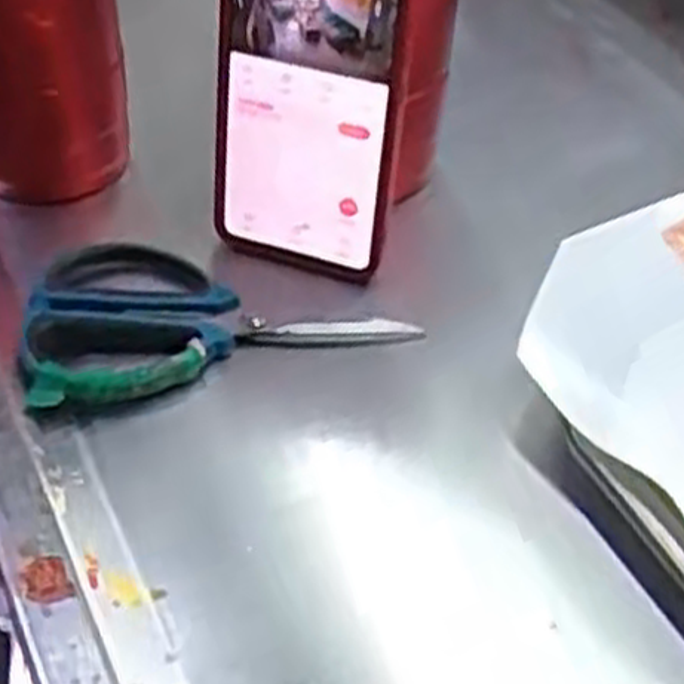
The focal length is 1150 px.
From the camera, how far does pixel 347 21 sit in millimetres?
461

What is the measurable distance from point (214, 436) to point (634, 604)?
0.170m

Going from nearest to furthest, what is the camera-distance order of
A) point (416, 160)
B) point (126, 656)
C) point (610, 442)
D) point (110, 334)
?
1. point (126, 656)
2. point (610, 442)
3. point (110, 334)
4. point (416, 160)

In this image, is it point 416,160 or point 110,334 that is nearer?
point 110,334

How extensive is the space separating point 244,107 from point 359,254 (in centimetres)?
8.3

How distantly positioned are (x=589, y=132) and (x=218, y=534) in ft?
0.990

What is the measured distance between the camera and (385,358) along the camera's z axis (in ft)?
1.607

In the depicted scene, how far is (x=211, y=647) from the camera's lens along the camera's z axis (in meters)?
0.396

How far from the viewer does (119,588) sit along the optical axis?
0.411 metres

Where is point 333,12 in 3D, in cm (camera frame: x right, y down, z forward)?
(-0.4, -13.4, 46.1)

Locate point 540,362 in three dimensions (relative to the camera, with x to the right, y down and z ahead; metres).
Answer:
(0.077, 0.008, 0.447)

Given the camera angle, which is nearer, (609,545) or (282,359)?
(609,545)

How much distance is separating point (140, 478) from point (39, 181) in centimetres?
18.9

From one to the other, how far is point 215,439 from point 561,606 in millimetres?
147

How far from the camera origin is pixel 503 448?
45.1 centimetres

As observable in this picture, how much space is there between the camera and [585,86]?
0.617m

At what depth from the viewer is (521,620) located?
0.406 meters

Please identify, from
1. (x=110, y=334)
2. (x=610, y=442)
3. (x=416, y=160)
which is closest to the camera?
(x=610, y=442)

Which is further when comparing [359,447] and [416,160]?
[416,160]

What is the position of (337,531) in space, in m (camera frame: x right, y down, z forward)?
(-0.002, 0.070, 0.428)

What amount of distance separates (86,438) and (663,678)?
0.230 m

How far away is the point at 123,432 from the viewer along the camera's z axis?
1.515 feet

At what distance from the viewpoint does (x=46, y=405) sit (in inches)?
18.05
